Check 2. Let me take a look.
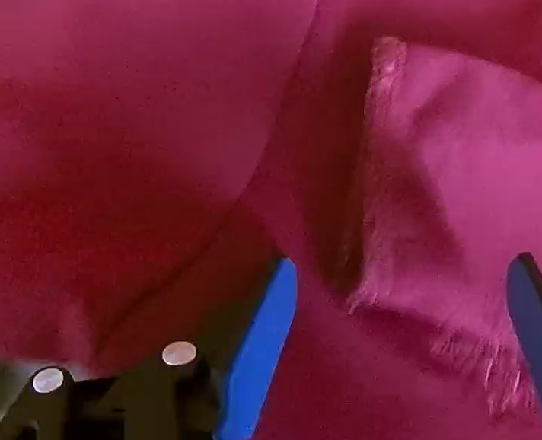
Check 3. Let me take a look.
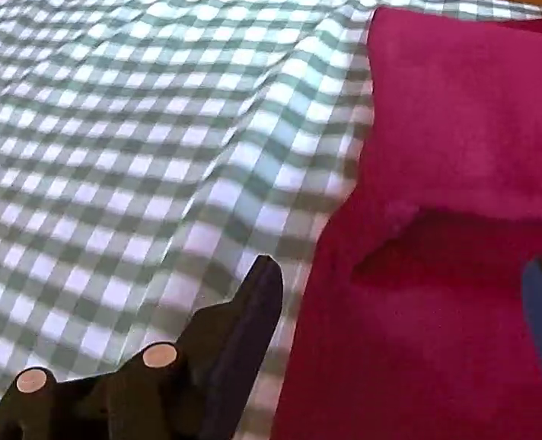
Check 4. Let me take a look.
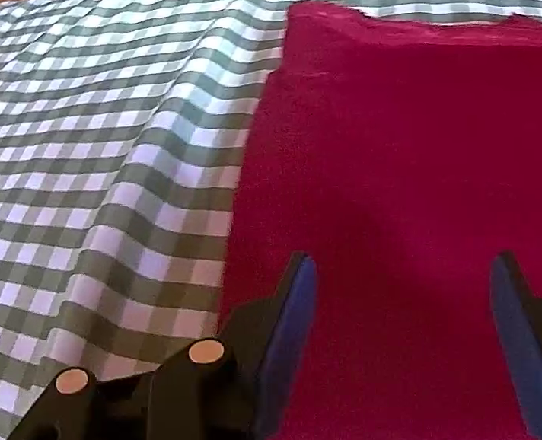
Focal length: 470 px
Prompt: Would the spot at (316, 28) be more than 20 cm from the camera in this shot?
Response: yes

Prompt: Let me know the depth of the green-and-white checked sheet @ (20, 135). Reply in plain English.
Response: About 36.0 cm.

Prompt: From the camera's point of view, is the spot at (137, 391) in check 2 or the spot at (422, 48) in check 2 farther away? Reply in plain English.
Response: The spot at (422, 48) in check 2 is further away.

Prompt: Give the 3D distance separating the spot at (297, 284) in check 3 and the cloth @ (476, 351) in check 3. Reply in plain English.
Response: The distance is about 9.0 cm.

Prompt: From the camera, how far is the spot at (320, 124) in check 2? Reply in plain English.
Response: It's roughly 14.9 cm from the lens.

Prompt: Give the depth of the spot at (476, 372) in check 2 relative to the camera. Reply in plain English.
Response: That's 13.2 cm.

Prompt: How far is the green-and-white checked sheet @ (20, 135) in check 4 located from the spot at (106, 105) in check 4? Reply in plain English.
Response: They're about 9.0 cm apart.

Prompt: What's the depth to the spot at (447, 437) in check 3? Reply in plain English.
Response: 15.7 cm from the camera.

